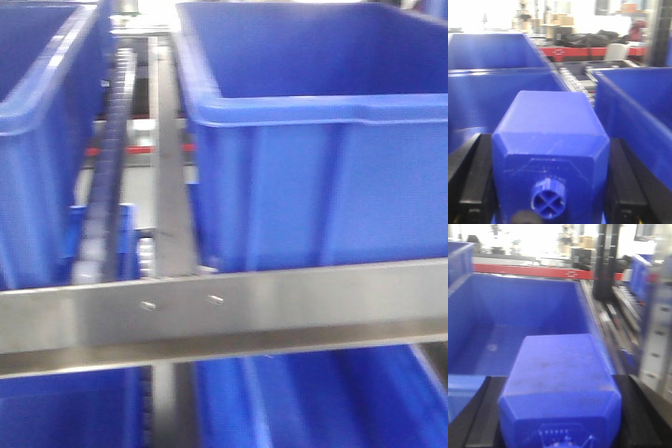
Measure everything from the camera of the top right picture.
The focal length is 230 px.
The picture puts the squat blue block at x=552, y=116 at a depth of 10 cm.
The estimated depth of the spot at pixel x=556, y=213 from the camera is 8 cm.
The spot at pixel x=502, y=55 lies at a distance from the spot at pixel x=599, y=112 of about 55 cm.
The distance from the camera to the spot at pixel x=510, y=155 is 8 cm.
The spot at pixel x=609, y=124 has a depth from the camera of 62 cm.
